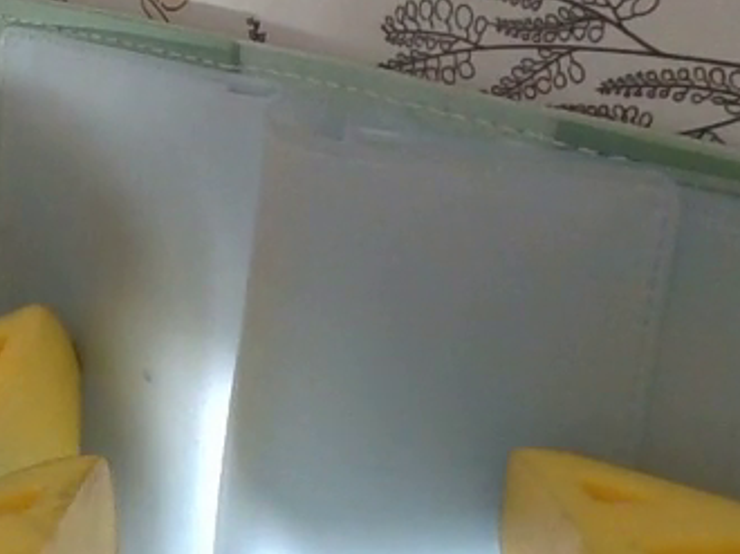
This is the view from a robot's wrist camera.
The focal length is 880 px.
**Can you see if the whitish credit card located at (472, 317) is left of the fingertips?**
No

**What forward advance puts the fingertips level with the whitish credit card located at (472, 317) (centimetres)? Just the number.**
1.2

